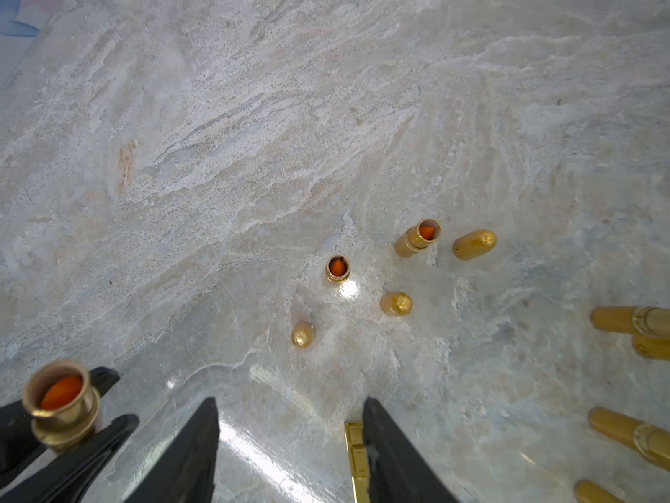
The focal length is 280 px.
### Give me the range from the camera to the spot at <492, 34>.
The depth is 30.7 centimeters.

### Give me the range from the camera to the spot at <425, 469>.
The depth is 6.9 centimeters.

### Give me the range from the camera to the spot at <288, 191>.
The depth is 27.0 centimeters.

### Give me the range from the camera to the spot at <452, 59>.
The depth is 30.1 centimeters.

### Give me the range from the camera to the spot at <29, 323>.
The depth is 23.6 centimeters.

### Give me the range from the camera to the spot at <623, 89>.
The depth is 29.9 centimeters.

